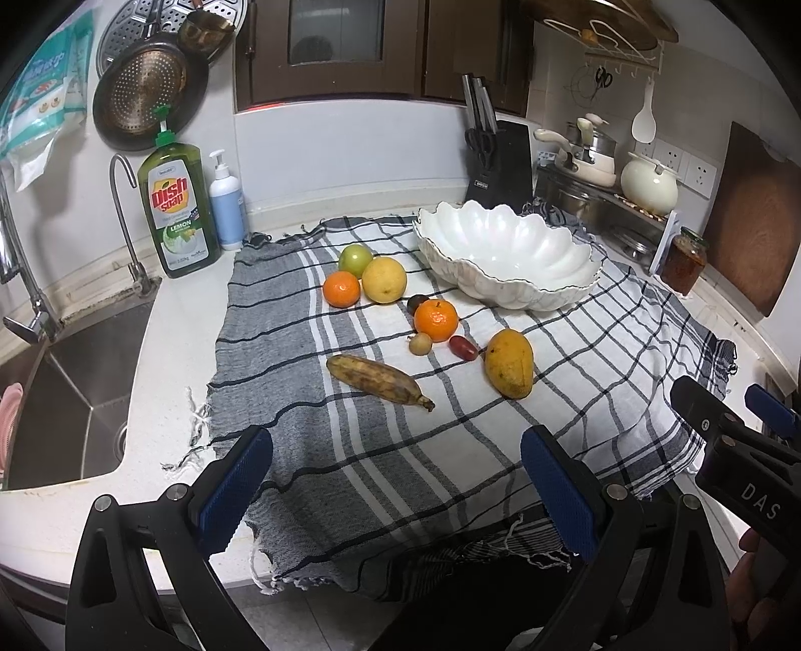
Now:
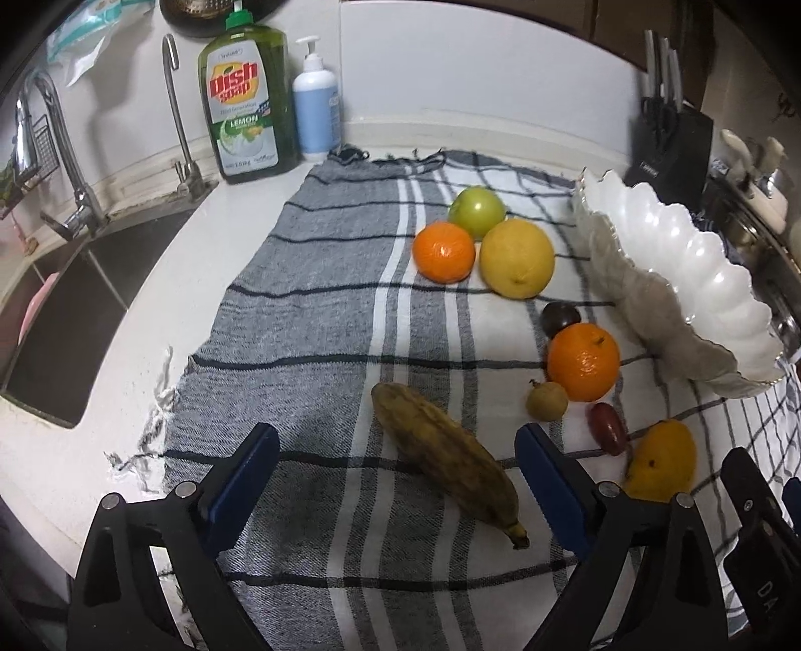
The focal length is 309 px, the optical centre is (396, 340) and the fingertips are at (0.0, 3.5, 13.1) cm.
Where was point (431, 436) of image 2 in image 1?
[362, 366]
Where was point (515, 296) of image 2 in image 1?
[389, 301]
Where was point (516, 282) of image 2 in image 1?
[386, 292]
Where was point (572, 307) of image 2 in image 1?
[426, 296]
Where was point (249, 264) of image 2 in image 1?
[224, 325]
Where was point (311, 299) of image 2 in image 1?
[273, 335]
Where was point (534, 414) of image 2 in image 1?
[415, 352]
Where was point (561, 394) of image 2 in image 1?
[425, 336]
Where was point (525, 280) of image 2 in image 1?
[391, 289]
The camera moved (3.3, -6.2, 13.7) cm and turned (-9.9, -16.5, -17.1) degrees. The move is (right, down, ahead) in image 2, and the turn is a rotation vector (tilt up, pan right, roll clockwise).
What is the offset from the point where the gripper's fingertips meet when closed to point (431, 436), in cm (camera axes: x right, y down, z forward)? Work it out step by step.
Same point in image 1: (362, 366)
Lens distortion: small
With the camera's turn undone = (362, 366) rotated by (9.9, 16.5, 17.1) degrees = (452, 315)
Parallax in y = 315 − 436 = -121 px
Pixels from centre = 315 − 340 = -25 px
Depth = (focal length × move down − pixels from centre × move ahead) ÷ parallax = (309 × (-6.2) − (-25) × 13.7) ÷ (-121) = (-1915.8 − (-342.5)) ÷ (-121) = -1573.3 ÷ (-121) = 13.0 cm
Right of the camera = (x − centre x) × depth ÷ focal length = (431 − 396) × 13.0 ÷ 309 = 1.5 cm
Down from the camera = (y − centre y) × depth ÷ focal length = (436 − 340) × 13.0 ÷ 309 = 4.0 cm
Offset = (right, down, depth) − fingertips = (1.5, 4.0, 13.0) − (0.0, 3.5, 13.1) = (1.5, 0.5, -0.1) cm
Between the fingers? yes
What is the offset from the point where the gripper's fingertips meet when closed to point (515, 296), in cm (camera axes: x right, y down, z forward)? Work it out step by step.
Same point in image 1: (389, 301)
Lens distortion: small
With the camera's turn undone = (389, 301) rotated by (9.9, 16.5, 17.1) degrees = (502, 256)
Parallax in y = 256 − 296 = -40 px
Pixels from centre = 256 − 340 = -84 px
Depth = (focal length × move down − pixels from centre × move ahead) ÷ parallax = (309 × (-6.2) − (-84) × 13.7) ÷ (-40) = (-1915.8 − (-1150.8)) ÷ (-40) = -765 ÷ (-40) = 19.1 cm
Right of the camera ≈ 7.9 cm
Down from the camera ≈ -2.9 cm
Offset = (right, down, depth) − fingertips = (7.9, -2.9, 19.1) − (0.0, 3.5, 13.1) = (7.9, -6.4, 6.0) cm
Between the fingers? no
